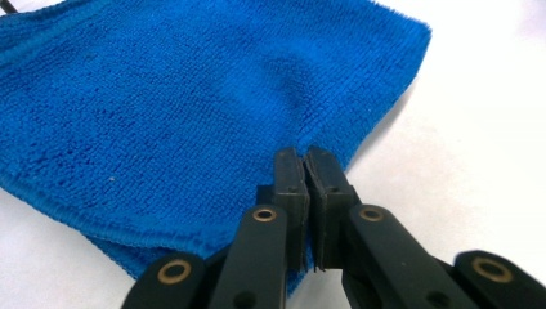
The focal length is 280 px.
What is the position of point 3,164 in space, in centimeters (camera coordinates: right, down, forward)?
(-9.2, 0.3, 9.5)

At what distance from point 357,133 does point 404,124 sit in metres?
0.04

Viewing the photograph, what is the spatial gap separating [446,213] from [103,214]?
0.13 metres

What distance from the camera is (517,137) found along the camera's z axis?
5.34 inches

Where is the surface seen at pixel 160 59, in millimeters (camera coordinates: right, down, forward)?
(-51, -43, 125)

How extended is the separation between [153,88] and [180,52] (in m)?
0.02

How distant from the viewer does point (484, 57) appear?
0.16m

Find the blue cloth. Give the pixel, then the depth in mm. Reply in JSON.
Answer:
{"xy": [193, 110], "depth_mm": 113}

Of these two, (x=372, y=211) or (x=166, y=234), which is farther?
(x=166, y=234)

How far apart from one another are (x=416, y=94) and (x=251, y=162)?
9.8cm

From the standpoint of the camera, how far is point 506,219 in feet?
0.39

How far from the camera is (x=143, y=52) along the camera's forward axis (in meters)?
0.13

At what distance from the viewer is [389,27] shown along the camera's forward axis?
0.451ft

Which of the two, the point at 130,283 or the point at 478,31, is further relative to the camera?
the point at 478,31

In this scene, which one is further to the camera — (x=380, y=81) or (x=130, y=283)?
(x=380, y=81)

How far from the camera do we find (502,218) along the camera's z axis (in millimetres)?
118

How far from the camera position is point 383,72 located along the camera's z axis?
0.12 m

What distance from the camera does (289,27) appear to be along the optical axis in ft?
0.46
